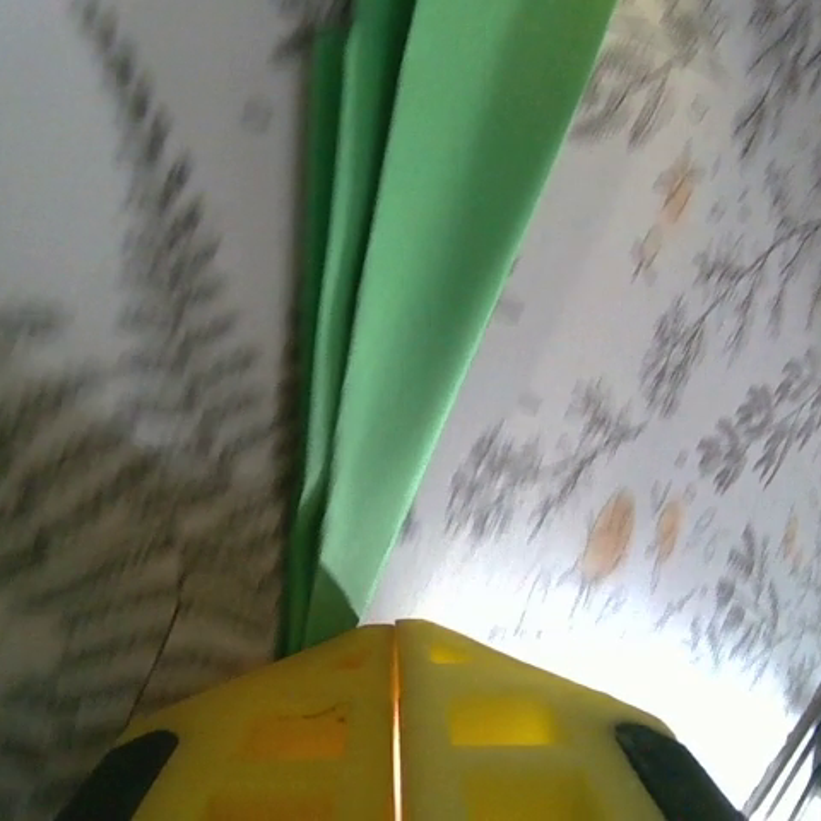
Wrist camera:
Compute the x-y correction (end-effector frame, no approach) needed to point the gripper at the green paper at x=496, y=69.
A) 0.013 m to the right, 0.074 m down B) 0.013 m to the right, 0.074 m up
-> B
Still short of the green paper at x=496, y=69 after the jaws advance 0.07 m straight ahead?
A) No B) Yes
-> A
